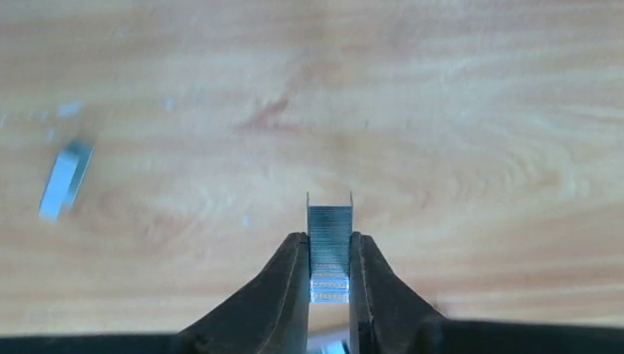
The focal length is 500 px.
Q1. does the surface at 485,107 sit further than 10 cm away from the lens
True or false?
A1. True

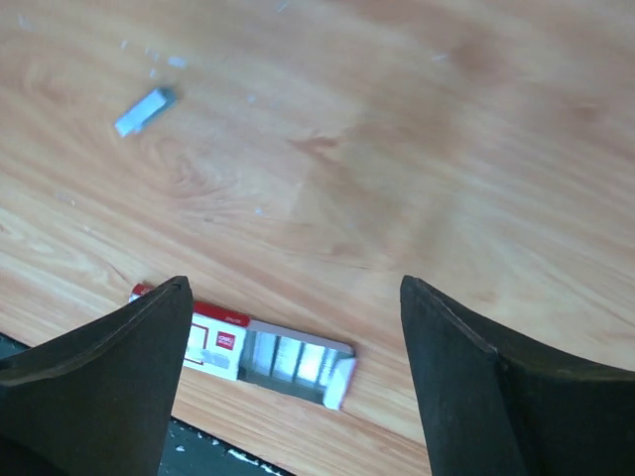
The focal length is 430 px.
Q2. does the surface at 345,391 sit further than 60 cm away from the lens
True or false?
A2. False

